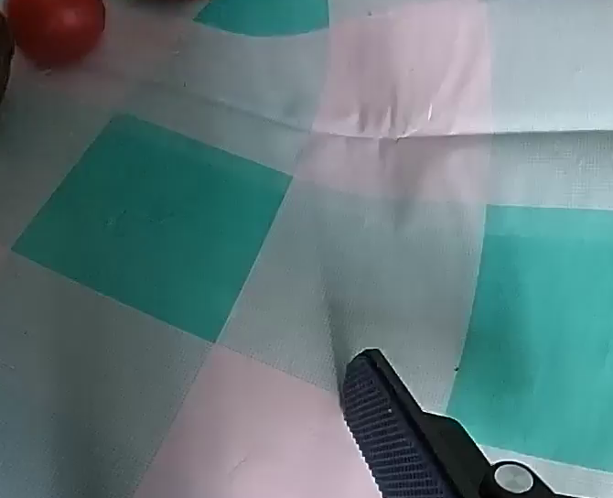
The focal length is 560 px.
the camera and the spot at pixel 271,7 more than 10 inches apart?
1. Yes 2. No
2
What's the camera depth reading for the spot at pixel 584,79?
1. 4.8 inches 2. 9.3 inches
1
Taking the spot at pixel 581,157 as the closer one, how much farther is the spot at pixel 106,121?
1. 0.5 inches 2. 1.0 inches 3. 1.9 inches 4. 3.7 inches
2
Determine whether the spot at pixel 125,284 is positioned at a distance of less than 3 inches from the camera.
1. No 2. Yes
1
Distance of the spot at pixel 106,121 relative to the spot at pixel 141,351?
1. 4.8 inches 2. 2.8 inches
2
Of the spot at pixel 141,351 and the spot at pixel 176,9, which has the smaller depth?
1. the spot at pixel 141,351 2. the spot at pixel 176,9
1
Measure how far the spot at pixel 584,79 and the spot at pixel 125,284 are from each other.
1. 18.6 inches 2. 36.8 inches 3. 4.8 inches 4. 9.4 inches
3
